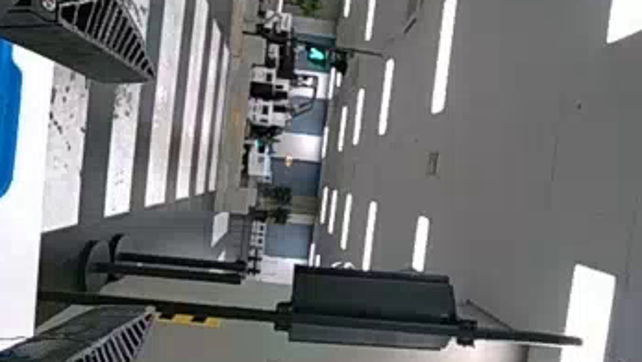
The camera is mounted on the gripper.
The slim black post at (x=213, y=313) has a depth from the camera of 1.56 m.
The distance between the lens and the white counter at (x=6, y=287) is 0.44 m.
From the viewpoint of this photo, the grey ceiling at (x=518, y=176) is 2.83 m away.
The distance from the camera to point (x=506, y=316) exceeds that to point (x=544, y=355) by 0.46 m.
Taking depth into account, point (x=91, y=119) and the white counter at (x=6, y=287) are 1.90 m apart.
Between point (x=319, y=213) and point (x=498, y=113), the more distant from the lens is point (x=319, y=213).
